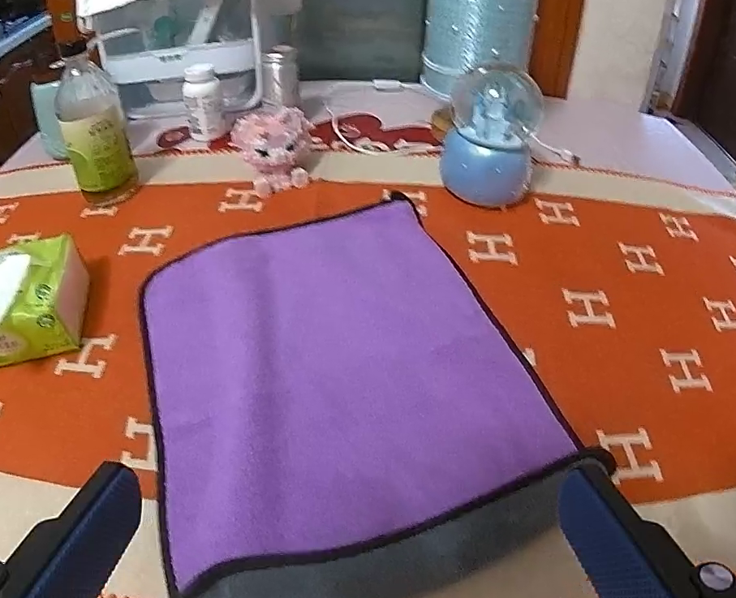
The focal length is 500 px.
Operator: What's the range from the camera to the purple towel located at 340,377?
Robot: 0.361 metres
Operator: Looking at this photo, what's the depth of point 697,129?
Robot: 2.667 metres
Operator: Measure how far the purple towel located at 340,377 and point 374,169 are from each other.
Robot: 0.299 metres
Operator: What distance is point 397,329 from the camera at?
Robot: 0.395 metres
